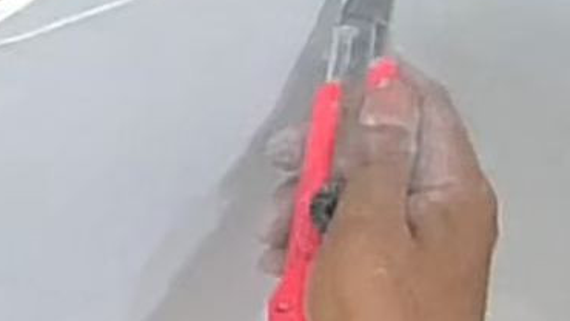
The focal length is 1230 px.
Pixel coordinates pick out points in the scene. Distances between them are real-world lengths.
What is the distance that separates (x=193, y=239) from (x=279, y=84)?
0.250 feet

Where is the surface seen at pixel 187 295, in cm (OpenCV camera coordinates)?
(-4.1, 5.7, 51.8)

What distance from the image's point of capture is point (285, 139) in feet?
1.514

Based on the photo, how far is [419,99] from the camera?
0.443m

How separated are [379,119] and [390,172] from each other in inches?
0.77

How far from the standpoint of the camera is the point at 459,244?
419mm

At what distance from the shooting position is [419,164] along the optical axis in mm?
437

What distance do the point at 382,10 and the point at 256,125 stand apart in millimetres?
68

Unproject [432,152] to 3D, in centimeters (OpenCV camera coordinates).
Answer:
(5.2, -0.3, 43.8)

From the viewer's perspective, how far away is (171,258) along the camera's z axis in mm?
498

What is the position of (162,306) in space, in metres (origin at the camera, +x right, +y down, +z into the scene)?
(-0.051, 0.060, 0.510)

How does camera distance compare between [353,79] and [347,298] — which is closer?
[347,298]

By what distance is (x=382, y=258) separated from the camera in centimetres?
40.9

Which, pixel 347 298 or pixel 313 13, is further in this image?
pixel 313 13

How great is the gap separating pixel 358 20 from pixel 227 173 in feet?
0.272

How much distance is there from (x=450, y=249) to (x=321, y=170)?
6.3cm

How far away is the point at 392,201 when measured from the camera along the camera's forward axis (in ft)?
1.389

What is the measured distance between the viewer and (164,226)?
49.2 cm

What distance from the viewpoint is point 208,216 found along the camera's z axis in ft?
1.608

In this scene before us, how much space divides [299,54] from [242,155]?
4.8 cm
